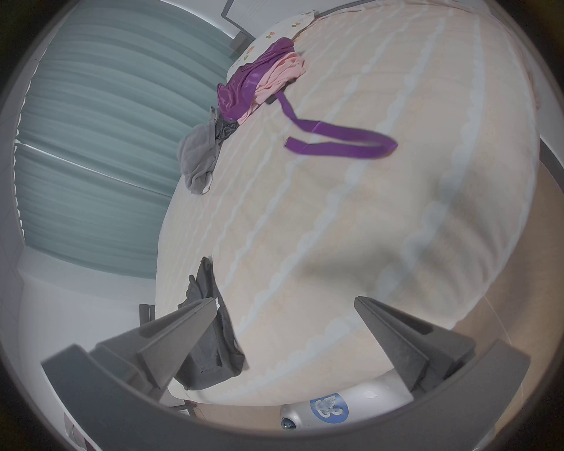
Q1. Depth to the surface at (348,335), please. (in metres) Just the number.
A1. 0.100

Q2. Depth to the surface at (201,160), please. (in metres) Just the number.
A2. 0.415

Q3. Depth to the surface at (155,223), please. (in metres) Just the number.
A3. 1.550

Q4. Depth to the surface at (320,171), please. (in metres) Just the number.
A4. 0.157

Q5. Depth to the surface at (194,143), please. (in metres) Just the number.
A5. 0.404

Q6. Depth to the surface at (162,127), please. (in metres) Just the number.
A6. 1.013

